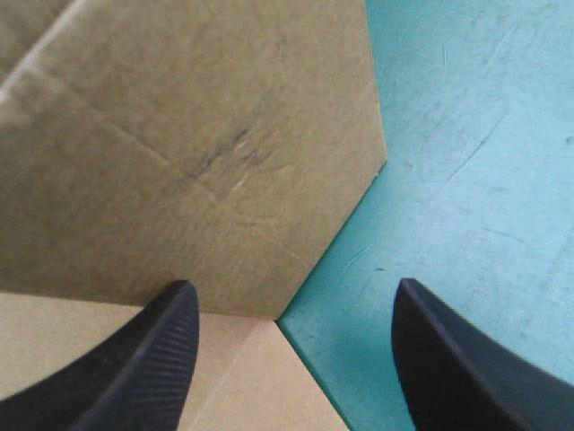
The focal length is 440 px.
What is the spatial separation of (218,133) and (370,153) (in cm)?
11.3

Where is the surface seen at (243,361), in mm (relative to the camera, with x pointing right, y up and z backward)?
(-22, -84, -225)

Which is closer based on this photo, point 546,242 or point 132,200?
point 132,200

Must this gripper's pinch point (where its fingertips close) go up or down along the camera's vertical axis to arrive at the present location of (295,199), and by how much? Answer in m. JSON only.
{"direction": "up", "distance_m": 0.030}

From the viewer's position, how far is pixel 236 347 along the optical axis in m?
0.228

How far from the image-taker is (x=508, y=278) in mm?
204

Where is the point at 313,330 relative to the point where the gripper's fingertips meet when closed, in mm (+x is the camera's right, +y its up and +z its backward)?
(12, -35, -98)

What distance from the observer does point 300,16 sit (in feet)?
0.337

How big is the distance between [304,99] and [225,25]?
43mm

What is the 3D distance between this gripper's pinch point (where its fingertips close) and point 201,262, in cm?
3.1

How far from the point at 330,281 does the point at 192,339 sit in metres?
0.118

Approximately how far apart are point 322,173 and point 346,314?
85 millimetres

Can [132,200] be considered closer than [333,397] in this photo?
Yes

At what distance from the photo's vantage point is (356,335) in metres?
0.215

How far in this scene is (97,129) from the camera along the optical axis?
0.080 metres

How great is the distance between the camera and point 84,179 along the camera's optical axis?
83mm

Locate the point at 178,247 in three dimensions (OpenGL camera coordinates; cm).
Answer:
(-2.9, -1.4, -11.8)

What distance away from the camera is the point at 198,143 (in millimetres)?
101

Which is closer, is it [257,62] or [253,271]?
[257,62]

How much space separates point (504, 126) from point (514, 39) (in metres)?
0.048

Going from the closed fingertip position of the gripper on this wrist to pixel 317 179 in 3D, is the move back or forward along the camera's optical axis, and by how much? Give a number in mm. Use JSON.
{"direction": "forward", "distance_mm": 45}

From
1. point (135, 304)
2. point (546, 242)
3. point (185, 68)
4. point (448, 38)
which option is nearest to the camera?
point (185, 68)

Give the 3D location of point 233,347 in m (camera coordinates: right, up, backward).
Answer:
(-0.027, -0.078, -0.228)

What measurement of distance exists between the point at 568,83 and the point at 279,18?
0.184 m

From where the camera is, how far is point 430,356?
9.3 centimetres

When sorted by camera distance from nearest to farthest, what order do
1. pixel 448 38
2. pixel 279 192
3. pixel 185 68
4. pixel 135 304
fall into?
pixel 185 68 < pixel 135 304 < pixel 279 192 < pixel 448 38

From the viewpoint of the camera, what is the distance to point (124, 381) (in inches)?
2.91
